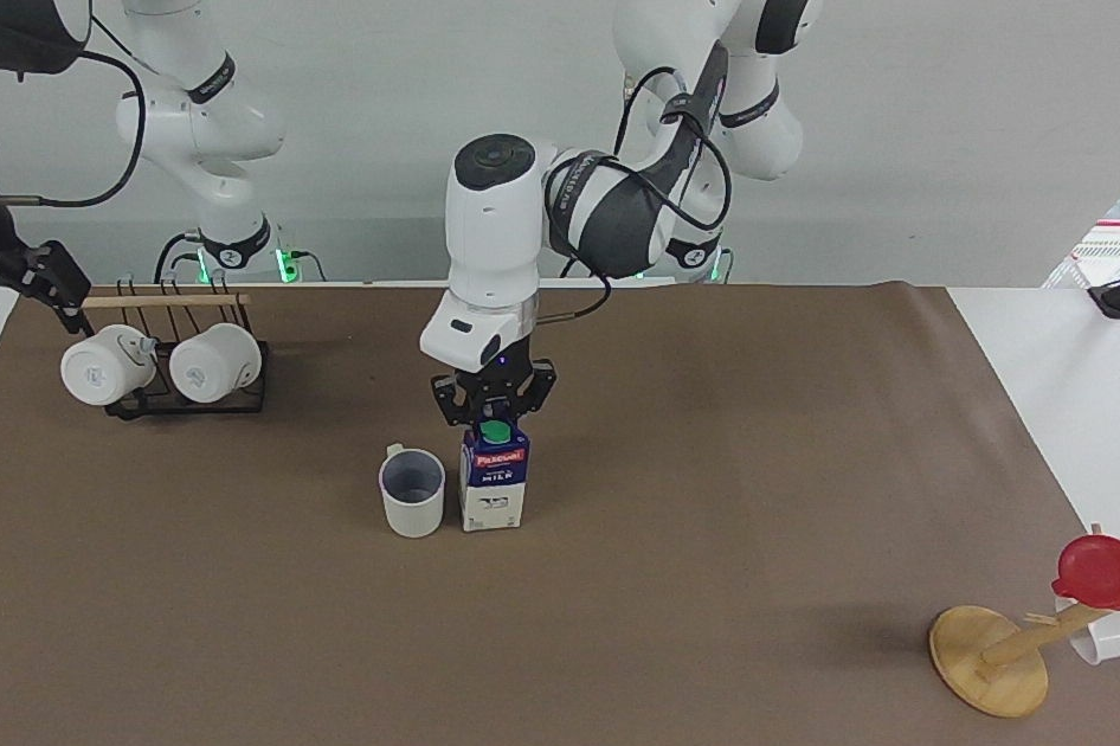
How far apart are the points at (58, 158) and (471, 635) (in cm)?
153.3
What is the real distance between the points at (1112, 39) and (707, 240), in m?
1.147
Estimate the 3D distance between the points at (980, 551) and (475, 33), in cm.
131.0
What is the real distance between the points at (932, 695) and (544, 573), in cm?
47.6
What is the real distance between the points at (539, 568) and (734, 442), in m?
0.361
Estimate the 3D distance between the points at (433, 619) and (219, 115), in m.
0.782
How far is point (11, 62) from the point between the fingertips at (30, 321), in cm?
26.0
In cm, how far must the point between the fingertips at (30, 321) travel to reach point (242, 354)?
30.3
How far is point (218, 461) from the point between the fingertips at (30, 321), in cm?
36.8
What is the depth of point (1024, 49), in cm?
159.0
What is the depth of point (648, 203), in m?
0.623
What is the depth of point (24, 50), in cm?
51.3
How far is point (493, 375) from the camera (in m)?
0.745
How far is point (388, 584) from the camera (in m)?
0.929
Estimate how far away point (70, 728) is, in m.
0.821
